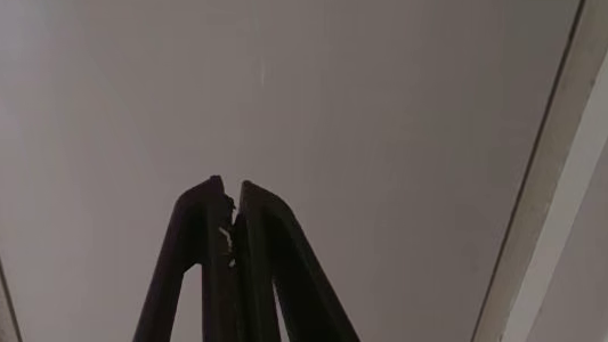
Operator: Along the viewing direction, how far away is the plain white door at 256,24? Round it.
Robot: 60 centimetres
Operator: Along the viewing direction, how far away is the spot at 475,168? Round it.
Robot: 72 centimetres
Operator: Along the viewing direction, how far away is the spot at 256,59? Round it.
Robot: 62 centimetres
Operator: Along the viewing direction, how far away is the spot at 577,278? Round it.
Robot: 76 centimetres
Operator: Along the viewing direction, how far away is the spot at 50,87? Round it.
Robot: 60 centimetres
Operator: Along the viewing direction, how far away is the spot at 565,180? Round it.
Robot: 72 centimetres
